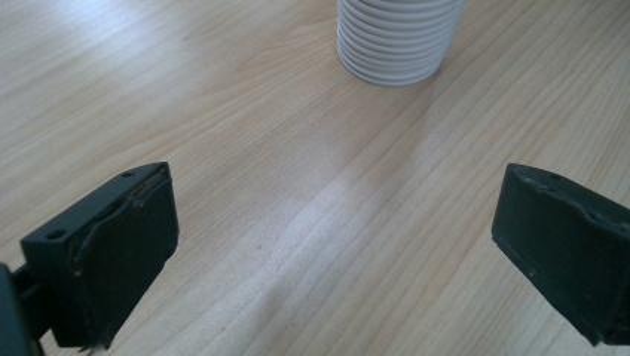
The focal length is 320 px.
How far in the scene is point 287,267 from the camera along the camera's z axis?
0.156m

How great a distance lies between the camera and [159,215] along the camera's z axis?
0.082 metres

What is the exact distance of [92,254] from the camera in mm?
60

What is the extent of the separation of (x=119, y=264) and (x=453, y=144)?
0.562ft

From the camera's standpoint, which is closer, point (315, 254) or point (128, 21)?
point (315, 254)

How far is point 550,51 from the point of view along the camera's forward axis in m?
0.214

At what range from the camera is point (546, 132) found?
0.185 m

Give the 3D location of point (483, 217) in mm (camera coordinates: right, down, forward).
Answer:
(85, 20, 163)

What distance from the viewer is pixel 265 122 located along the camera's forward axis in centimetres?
19.7

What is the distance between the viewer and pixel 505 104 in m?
0.195

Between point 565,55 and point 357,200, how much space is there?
0.176 metres

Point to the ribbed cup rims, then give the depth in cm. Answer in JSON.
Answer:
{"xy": [397, 39], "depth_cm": 17.6}

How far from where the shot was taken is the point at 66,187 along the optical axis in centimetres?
18.2

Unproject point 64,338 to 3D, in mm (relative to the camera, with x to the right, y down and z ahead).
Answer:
(-47, 31, 61)

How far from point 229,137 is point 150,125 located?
0.172 ft

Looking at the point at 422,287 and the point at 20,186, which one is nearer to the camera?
the point at 422,287

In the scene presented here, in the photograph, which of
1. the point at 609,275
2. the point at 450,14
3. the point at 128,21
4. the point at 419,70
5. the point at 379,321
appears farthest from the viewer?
the point at 128,21

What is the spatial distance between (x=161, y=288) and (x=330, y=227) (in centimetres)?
8.7
